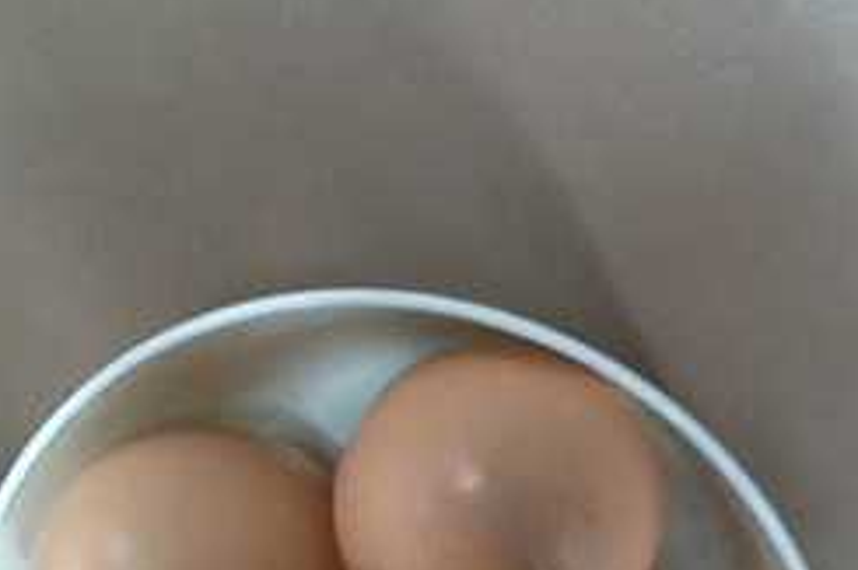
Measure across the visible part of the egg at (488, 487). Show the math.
Actual size ~ 4.0 cm
Endpoints: (357, 424), (650, 566)
Size in the image = sqrt((650 - 357)**2 + (566 - 424)**2) = 326 px
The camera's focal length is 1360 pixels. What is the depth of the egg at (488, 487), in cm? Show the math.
Distance from the camera = focal length * actual size / size in the image = 1360 * 4.0 / 326 = 16.7 cm
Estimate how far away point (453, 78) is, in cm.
20.0
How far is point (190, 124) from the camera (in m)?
0.208
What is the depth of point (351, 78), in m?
0.203
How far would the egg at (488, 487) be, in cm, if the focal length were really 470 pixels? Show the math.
Distance from the camera = focal length * actual size / size in the image = 470 * 4.0 / 326 = 5.8 cm
